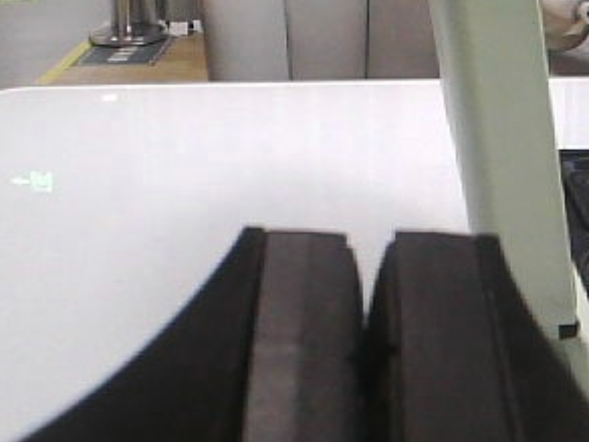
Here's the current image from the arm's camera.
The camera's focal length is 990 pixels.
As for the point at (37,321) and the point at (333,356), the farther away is the point at (37,321).
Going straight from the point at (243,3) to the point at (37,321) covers 92.7 centimeters.
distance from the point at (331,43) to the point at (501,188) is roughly 119.5 centimeters
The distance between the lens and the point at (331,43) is 149.9 centimeters.
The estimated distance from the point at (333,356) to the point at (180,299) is 48.4 centimeters.
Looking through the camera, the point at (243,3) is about 140.9 centimeters away.
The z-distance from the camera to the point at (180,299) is 57.3 centimeters.
